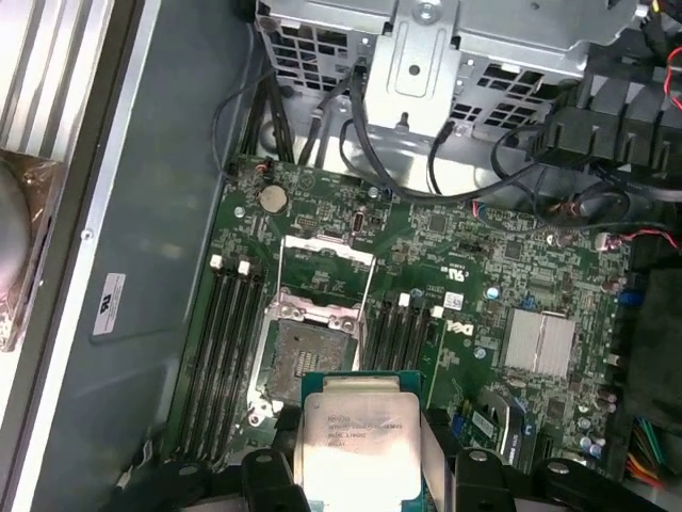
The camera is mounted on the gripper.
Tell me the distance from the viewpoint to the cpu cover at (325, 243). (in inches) 12.3
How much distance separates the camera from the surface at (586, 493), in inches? 3.7
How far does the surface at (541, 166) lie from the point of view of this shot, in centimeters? 29.5
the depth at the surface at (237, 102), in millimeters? 311
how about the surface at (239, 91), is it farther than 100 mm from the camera Yes.
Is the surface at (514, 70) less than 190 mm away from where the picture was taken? No.
